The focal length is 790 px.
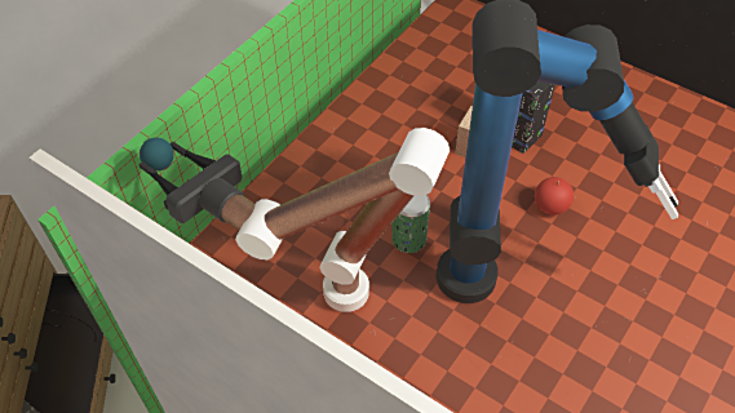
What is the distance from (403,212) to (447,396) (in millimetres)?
326

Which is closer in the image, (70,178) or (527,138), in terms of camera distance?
(70,178)

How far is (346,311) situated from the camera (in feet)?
4.63

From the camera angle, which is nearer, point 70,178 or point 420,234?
point 70,178

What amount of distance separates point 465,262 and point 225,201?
0.41 meters

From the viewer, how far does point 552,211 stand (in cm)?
151.0

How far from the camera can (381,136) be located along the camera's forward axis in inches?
65.85

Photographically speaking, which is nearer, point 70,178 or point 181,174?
point 70,178

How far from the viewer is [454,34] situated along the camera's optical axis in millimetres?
1866

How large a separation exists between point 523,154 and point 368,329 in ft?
1.70

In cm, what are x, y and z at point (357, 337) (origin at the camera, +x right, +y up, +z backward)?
(-1.8, -23.0, -138.5)

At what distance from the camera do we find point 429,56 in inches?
71.68

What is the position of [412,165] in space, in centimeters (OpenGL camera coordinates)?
(5.9, 5.3, -103.7)

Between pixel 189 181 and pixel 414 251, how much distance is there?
456mm

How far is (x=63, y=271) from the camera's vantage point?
2.40 metres

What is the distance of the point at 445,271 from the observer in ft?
4.68

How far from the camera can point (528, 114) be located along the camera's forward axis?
1.55 meters

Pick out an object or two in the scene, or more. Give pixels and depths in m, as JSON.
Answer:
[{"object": "ball", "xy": [156, 154], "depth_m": 1.295}, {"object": "can", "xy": [412, 225], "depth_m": 1.417}]
